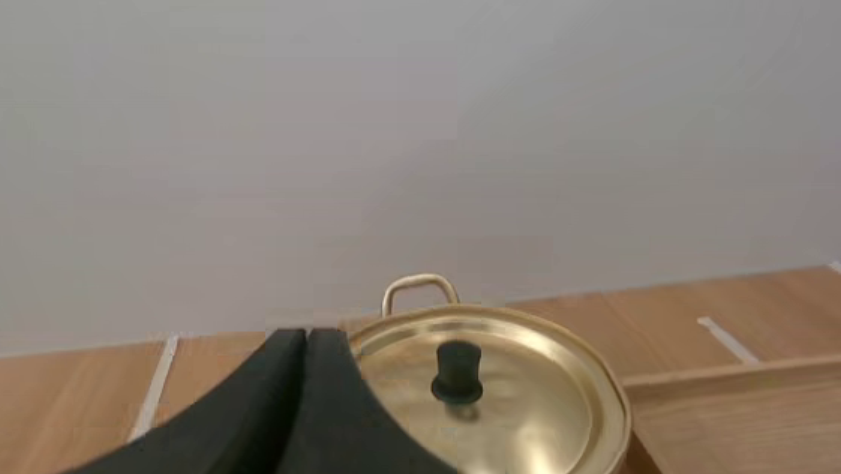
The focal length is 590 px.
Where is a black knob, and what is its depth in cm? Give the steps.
Location: (456, 384)
Edges: (457, 341), (457, 404)
Size in the image = 404 - 341 = 63 px
Real size: about 3.2 cm
Depth = focal length * real size / size in the image = 590 * 3.2 / 63 = 30.0 cm
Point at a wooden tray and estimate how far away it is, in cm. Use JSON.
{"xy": [736, 455], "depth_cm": 33.7}
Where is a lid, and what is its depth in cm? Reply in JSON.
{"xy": [499, 390], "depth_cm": 30.8}
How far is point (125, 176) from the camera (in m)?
0.46
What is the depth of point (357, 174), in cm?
47.3
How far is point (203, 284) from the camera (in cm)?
49.8
